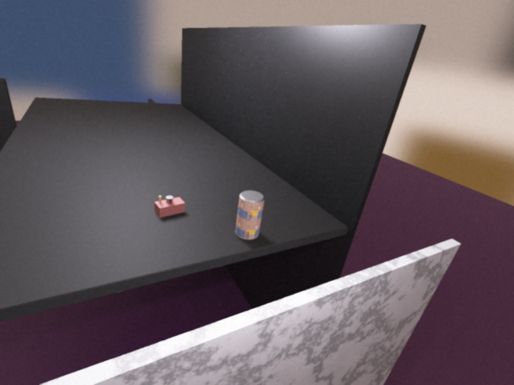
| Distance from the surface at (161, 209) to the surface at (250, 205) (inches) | 10.6 inches |
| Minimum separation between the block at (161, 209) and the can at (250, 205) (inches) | 6.8 inches |
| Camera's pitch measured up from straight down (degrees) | 64 deg |
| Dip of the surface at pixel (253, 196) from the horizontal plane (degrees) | 0 deg |
